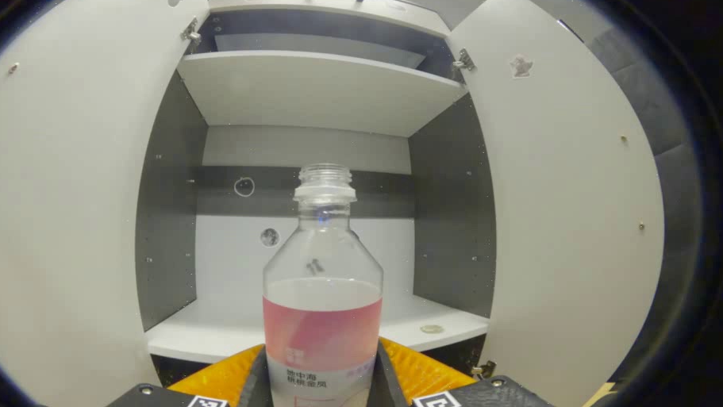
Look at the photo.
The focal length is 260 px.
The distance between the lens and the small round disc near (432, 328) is 13.5 inches.
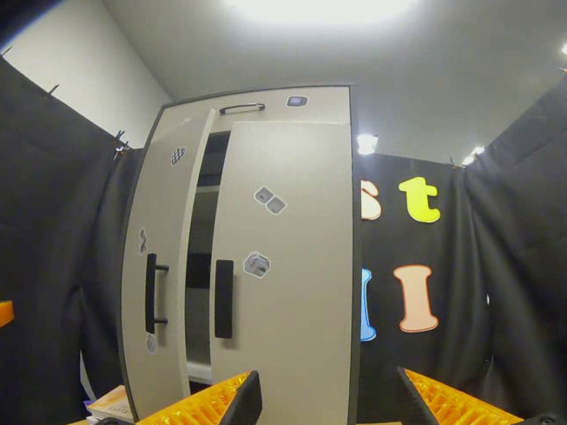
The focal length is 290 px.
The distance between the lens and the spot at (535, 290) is 24.1 inches.
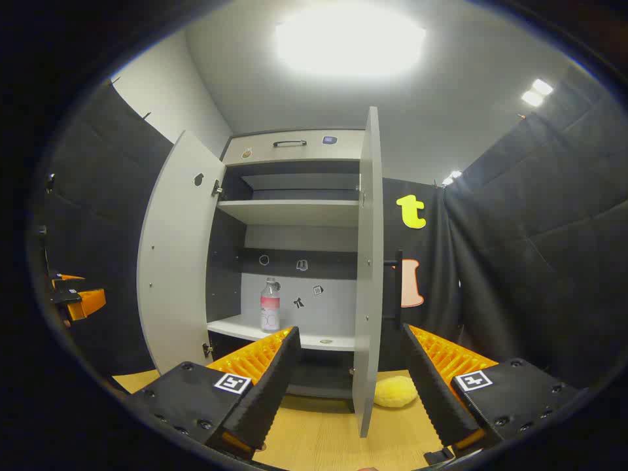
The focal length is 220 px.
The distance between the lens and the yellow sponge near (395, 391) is 17.7 inches.
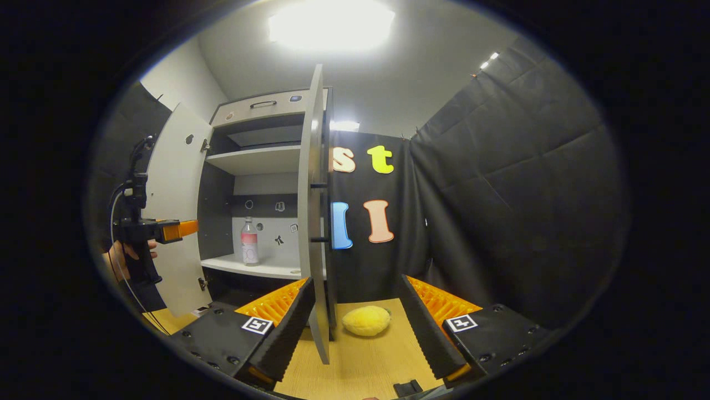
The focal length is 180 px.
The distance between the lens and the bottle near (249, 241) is 20.8 inches.
